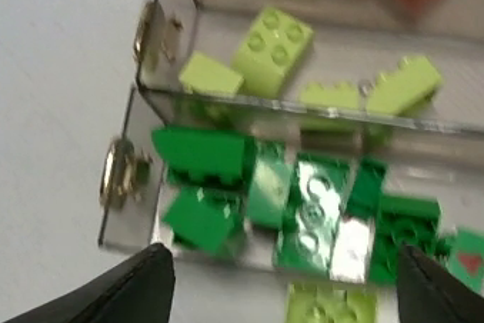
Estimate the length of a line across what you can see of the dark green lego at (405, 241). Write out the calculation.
Actual size ≈ 3.3 cm
Edge pixels: (374, 238), (437, 245)
Size in pixels = sqrt((437 - 374)^2 + (245 - 238)^2) = 63 px
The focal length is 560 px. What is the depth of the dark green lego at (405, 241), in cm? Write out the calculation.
Depth = focal length * actual size / size in pixels = 560 * 3.3 / 63 = 29.3 cm
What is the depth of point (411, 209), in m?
0.284
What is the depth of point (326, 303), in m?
0.289
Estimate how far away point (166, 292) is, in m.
0.145
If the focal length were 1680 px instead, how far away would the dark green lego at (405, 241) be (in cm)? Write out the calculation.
Depth = focal length * actual size / size in pixels = 1680 * 3.3 / 63 = 88.0 cm
